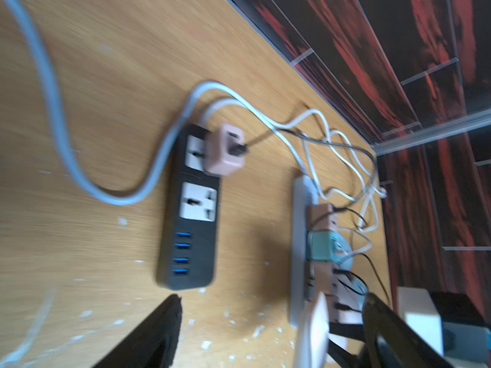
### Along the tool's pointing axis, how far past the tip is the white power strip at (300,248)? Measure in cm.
19 centimetres

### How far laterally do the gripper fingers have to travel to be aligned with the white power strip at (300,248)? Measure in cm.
right: 5 centimetres

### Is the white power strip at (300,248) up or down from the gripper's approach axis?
down

